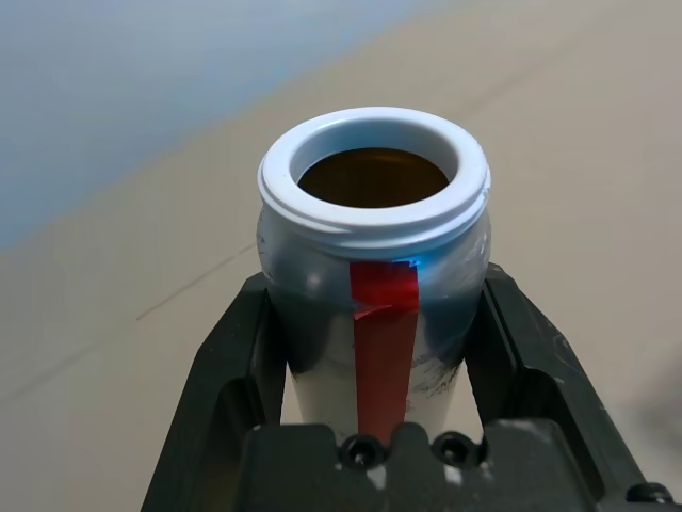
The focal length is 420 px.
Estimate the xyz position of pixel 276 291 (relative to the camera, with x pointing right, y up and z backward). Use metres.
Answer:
(-0.014, -0.007, -0.088)

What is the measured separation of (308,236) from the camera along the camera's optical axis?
73mm

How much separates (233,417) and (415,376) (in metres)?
0.039

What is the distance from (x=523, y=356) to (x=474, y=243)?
0.074 feet

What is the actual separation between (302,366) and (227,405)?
25mm

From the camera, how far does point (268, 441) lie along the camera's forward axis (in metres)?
0.061

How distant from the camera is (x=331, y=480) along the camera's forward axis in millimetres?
55

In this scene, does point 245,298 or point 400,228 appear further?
point 245,298

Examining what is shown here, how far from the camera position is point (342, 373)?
91mm

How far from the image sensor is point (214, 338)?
0.086 metres

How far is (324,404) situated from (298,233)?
0.050 meters

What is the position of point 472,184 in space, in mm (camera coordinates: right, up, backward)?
(23, 13, -75)

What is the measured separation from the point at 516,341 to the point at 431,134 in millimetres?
45

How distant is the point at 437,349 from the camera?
0.090 m

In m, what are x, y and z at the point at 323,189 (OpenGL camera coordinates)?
(-0.005, 0.016, -0.100)

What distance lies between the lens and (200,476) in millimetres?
63

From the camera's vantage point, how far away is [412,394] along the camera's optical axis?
98 mm

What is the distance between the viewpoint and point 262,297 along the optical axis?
0.097 m

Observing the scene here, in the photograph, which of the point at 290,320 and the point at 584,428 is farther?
the point at 290,320

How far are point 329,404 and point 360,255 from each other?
0.047 m
